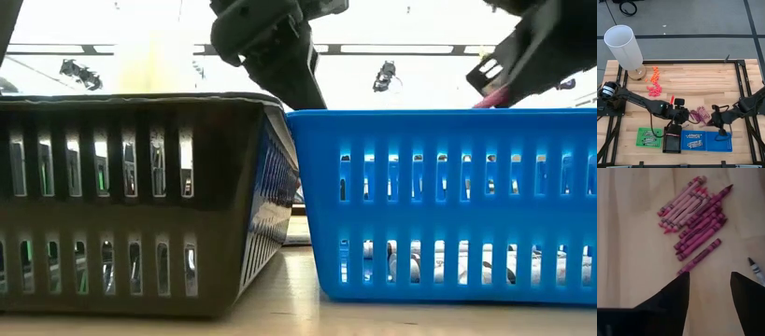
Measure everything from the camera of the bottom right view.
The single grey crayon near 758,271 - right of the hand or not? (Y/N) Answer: Y
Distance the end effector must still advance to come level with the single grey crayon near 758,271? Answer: Something like 7.3 cm.
